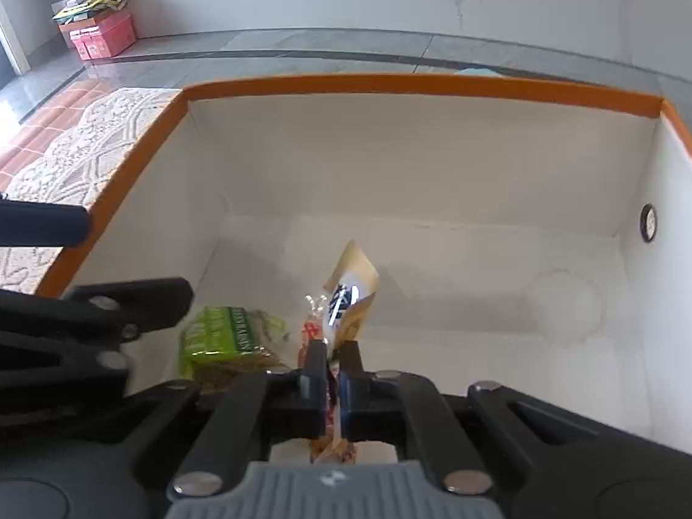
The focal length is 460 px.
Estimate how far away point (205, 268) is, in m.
0.307
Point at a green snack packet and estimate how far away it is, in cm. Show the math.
Pixel: (227, 342)
Endpoints: (180, 345), (281, 356)
Size in the image = √((281 − 180)² + (356 − 345)²) = 102 px
Real size ≈ 5.2 cm
Distance from the camera = focal length × real size ÷ size in the image = 460 × 5.2 ÷ 102 = 23.5 cm
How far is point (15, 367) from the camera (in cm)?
7.6
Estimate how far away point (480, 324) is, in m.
0.258
